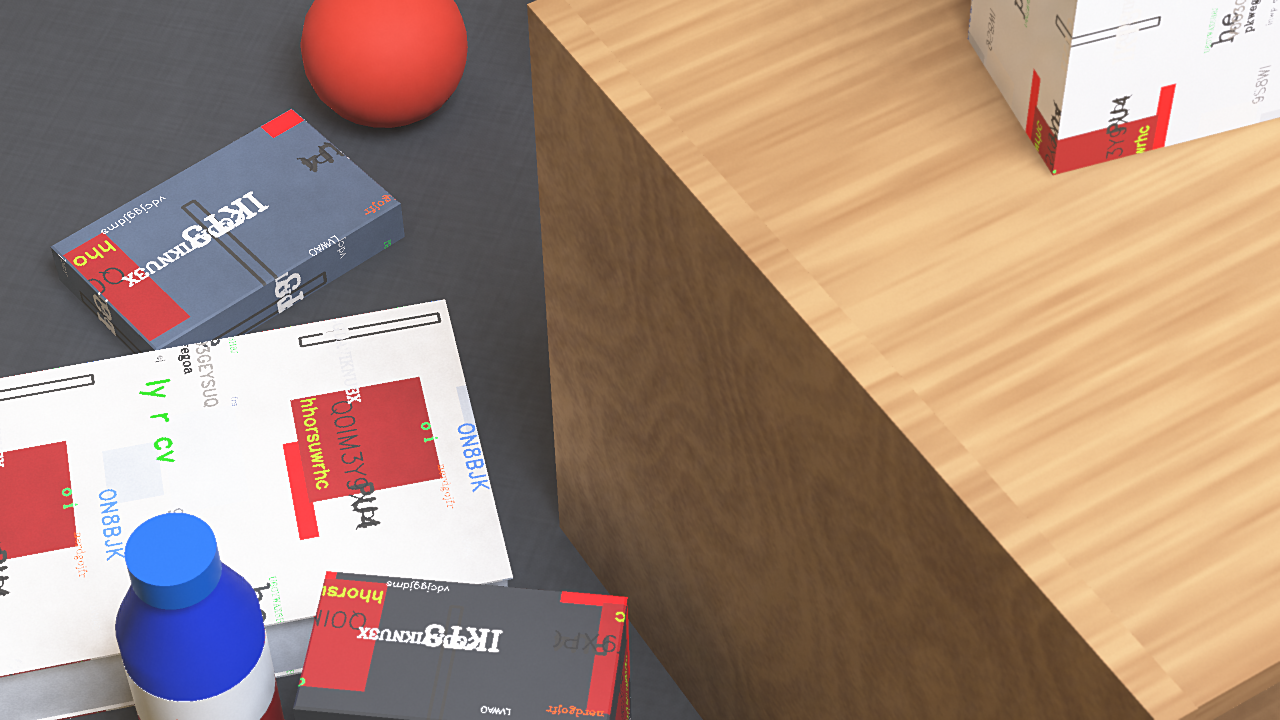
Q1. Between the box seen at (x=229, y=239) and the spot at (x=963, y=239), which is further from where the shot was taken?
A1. Comparing the box seen at (x=229, y=239) and the spot at (x=963, y=239), the more distant object is the box seen at (x=229, y=239).

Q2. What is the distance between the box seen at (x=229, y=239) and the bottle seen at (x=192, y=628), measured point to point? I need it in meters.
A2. The distance separating the box seen at (x=229, y=239) and the bottle seen at (x=192, y=628) is roughly 0.273m.

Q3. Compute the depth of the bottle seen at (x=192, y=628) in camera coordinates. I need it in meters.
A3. The bottle seen at (x=192, y=628) lies at roughly 0.871m from the camera.

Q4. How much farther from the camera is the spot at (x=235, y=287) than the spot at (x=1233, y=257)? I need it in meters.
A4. The depth offset of the spot at (x=235, y=287) relative to the spot at (x=1233, y=257) is 0.333m.

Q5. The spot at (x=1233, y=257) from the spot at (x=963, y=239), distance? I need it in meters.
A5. Between the spot at (x=1233, y=257) and the spot at (x=963, y=239), the distance is 0.076m.

